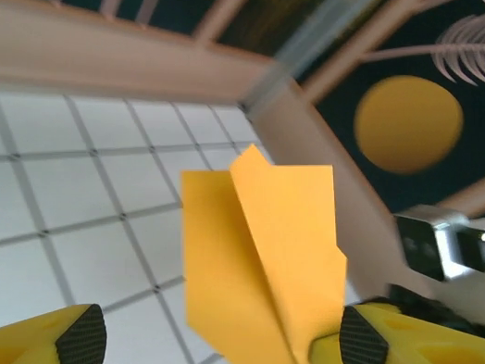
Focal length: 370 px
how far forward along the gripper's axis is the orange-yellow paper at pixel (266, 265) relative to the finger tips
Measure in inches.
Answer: 3.9 inches
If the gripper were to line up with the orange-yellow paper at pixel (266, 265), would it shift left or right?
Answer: Right
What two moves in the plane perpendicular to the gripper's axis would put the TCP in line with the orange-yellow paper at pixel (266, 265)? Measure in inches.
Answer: 1.0 inches to the right and 2.3 inches down
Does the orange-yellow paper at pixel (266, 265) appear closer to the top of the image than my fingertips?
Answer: Yes
